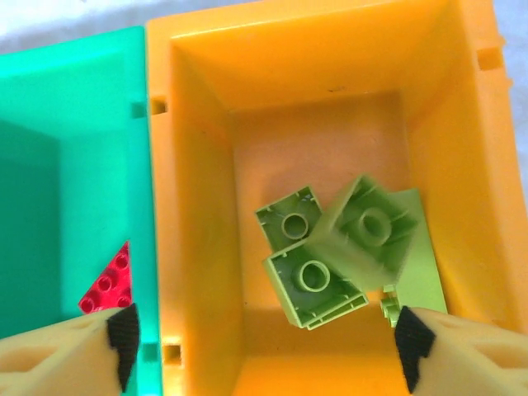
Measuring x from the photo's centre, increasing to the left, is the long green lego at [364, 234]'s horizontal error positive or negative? negative
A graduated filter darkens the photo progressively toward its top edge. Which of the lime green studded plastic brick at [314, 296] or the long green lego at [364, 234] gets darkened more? the long green lego
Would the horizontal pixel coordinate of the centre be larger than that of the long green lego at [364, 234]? no
